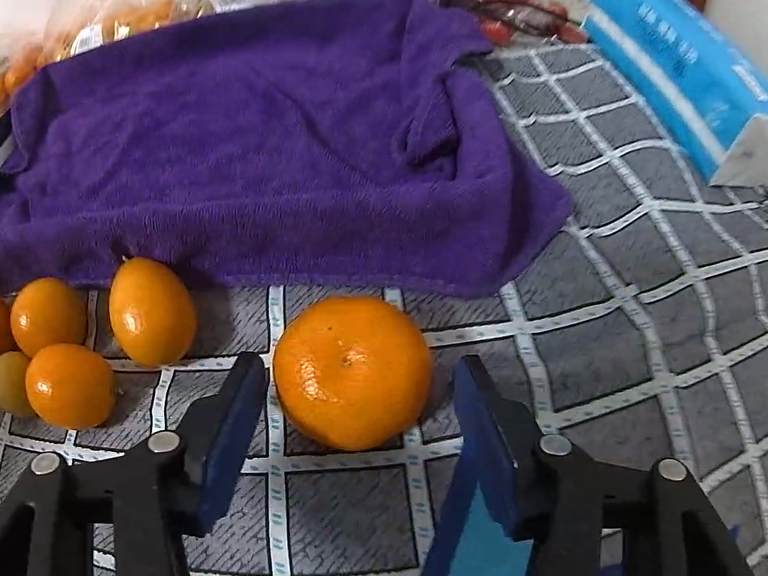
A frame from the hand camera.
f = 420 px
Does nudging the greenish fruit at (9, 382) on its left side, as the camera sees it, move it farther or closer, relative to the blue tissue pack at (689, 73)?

Closer.

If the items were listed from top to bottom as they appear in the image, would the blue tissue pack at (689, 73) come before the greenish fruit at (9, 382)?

Yes.

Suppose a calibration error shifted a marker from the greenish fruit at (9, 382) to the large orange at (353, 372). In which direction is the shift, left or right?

Right.

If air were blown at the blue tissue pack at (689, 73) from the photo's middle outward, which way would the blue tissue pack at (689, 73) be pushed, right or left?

Right.

